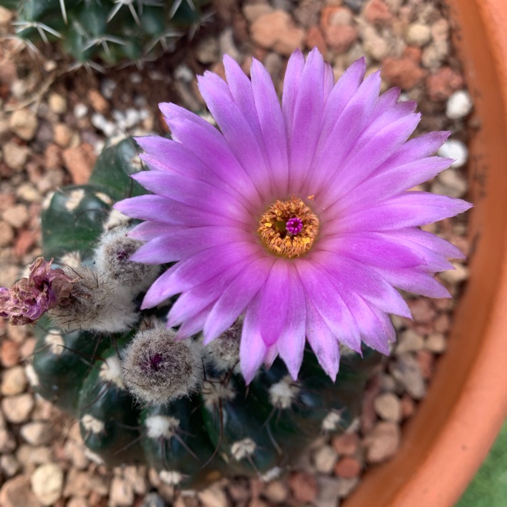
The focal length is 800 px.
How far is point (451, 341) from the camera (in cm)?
18.6
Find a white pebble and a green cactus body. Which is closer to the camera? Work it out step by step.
White pebble: at (454, 152), depth ~ 19.3 cm
Green cactus body: at (215, 386), depth ~ 13.9 cm
Compare the depths: 13.9 < 19.3
Closer to the camera: green cactus body
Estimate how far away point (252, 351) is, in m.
0.119
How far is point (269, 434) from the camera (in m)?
0.145
